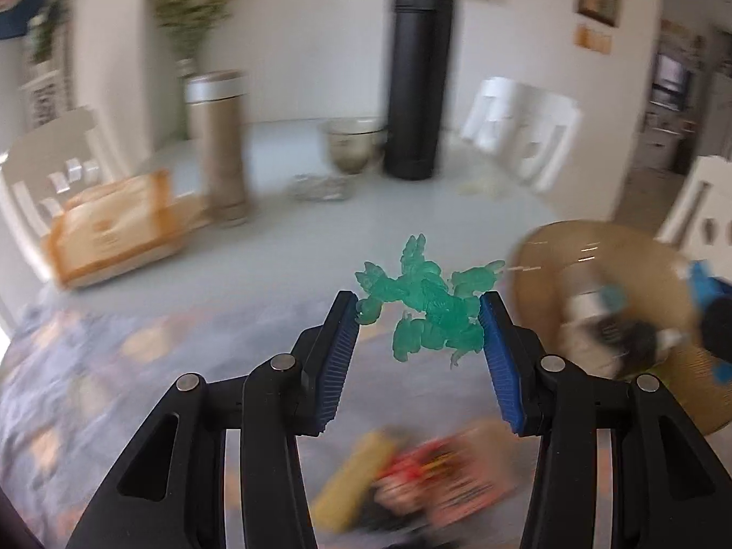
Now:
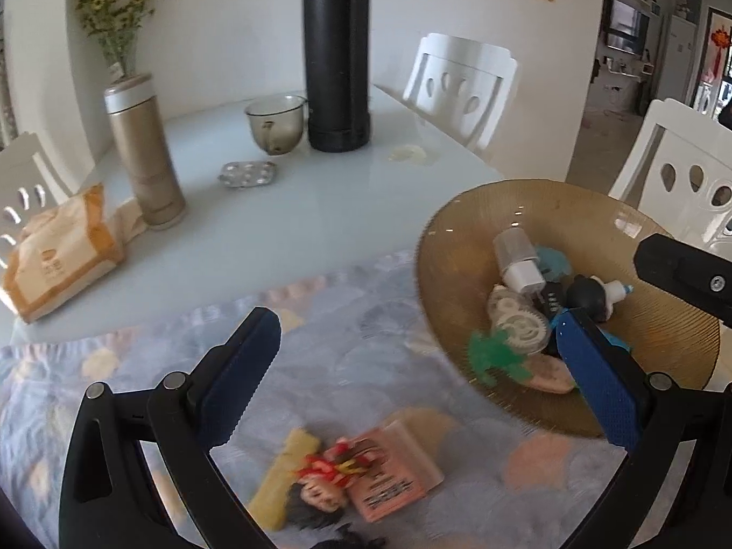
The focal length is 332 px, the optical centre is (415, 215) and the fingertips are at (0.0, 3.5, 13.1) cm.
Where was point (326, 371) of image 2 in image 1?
[402, 379]
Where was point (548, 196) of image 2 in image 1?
[615, 238]
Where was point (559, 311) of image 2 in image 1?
[619, 342]
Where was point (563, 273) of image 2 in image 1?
[621, 309]
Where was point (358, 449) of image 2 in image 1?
[444, 451]
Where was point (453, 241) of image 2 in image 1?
[525, 270]
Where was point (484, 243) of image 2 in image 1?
[551, 275]
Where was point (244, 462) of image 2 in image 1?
[311, 462]
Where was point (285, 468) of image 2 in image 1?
[360, 469]
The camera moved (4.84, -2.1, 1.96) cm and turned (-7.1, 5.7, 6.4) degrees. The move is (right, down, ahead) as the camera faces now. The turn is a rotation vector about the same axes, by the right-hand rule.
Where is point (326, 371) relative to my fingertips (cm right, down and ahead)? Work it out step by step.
Match in image 1: (402, 379)
Lens distortion: too large to triangulate
Depth ≈ 23.2 cm
Right of the camera ≈ -6.9 cm
Down from the camera ≈ 12.1 cm
Offset = (right, down, depth) - fingertips = (-6.9, 12.1, 23.2) - (0.0, 3.5, 13.1) = (-6.9, 8.6, 10.1) cm
Between the fingers? no
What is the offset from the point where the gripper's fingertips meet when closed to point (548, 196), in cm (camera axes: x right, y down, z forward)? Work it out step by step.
Match in image 1: (615, 238)
Lens distortion: too large to triangulate
Depth ≈ 34.0 cm
Right of the camera ≈ 14.5 cm
Down from the camera ≈ -2.0 cm
Offset = (right, down, depth) - fingertips = (14.5, -2.0, 34.0) - (0.0, 3.5, 13.1) = (14.5, -5.5, 20.9) cm
Between the fingers? no
